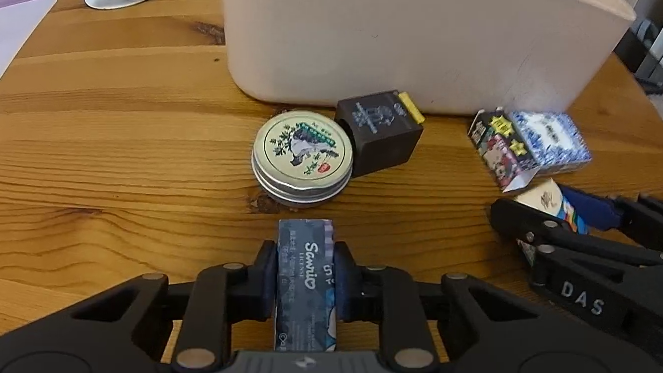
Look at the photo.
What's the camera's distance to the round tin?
19.2 cm
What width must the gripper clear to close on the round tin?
5.1 cm
